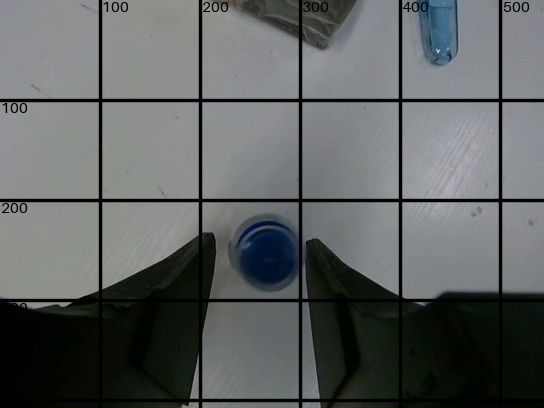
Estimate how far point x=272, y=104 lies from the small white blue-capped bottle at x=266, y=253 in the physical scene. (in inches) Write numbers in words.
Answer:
five inches
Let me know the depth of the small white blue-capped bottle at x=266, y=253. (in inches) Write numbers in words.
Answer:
five inches
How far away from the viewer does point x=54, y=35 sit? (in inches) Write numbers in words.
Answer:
nine inches
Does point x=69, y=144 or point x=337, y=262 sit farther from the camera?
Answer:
point x=69, y=144
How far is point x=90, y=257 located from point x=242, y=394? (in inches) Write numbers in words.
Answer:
five inches
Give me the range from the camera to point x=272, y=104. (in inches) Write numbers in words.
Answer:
nine inches
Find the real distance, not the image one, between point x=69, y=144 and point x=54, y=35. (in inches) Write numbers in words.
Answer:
three inches
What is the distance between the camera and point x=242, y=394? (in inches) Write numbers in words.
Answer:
eight inches
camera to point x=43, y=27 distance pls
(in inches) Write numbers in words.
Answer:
eight inches
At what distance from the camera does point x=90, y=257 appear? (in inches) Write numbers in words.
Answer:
eight inches
